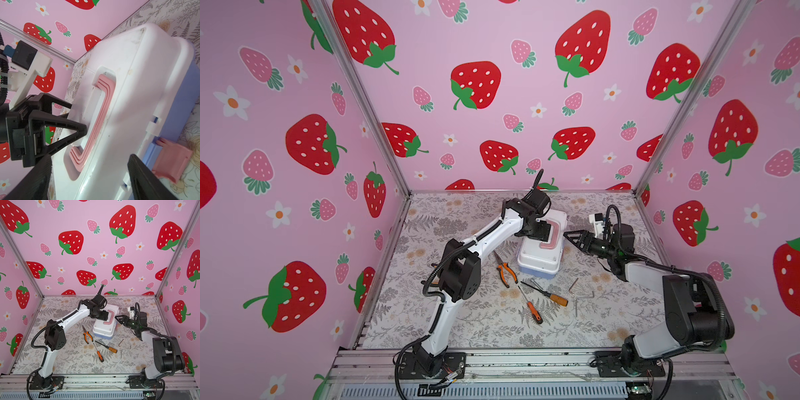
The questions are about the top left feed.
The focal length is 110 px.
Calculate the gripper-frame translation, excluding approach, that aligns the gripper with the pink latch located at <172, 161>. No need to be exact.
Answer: Right: 11 cm, then down: 5 cm.
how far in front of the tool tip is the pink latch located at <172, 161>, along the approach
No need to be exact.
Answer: 3 cm.
